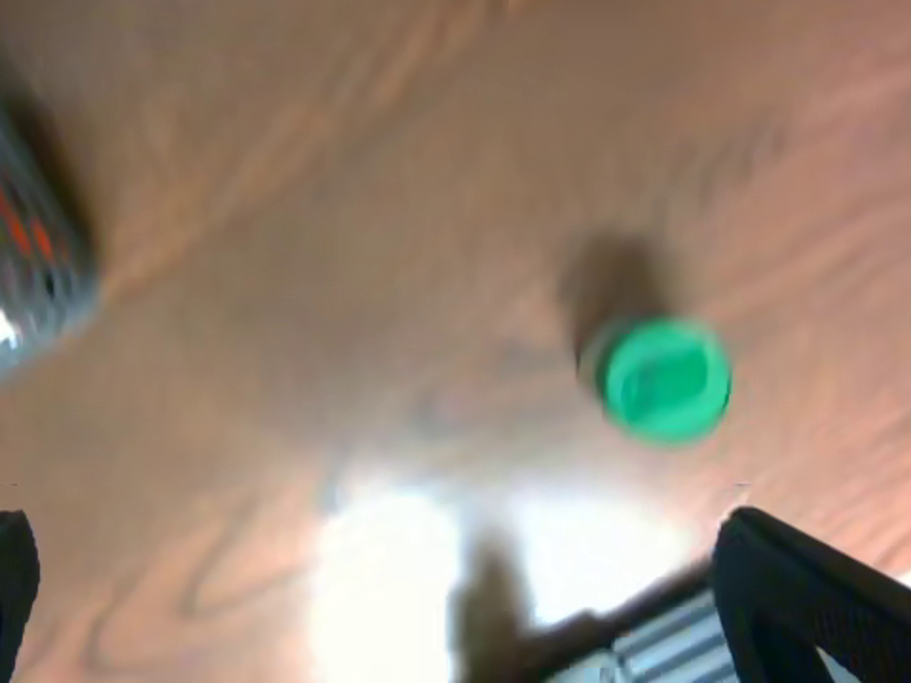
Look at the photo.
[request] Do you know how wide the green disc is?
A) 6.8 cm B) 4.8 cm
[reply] A) 6.8 cm
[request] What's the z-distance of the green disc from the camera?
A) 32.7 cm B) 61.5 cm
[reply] A) 32.7 cm
